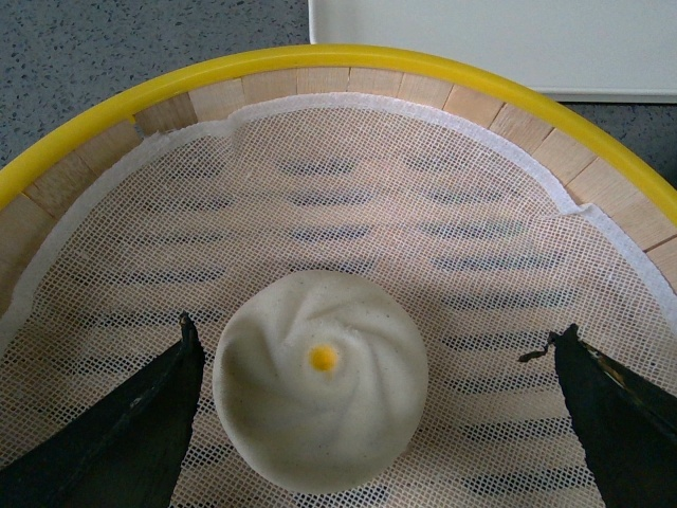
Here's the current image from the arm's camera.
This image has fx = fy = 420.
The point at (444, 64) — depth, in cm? 13.2
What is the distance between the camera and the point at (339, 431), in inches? 3.6
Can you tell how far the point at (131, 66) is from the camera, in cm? 20.5
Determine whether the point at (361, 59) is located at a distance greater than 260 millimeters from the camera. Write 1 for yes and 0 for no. 0
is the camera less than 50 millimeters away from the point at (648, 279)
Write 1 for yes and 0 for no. 0
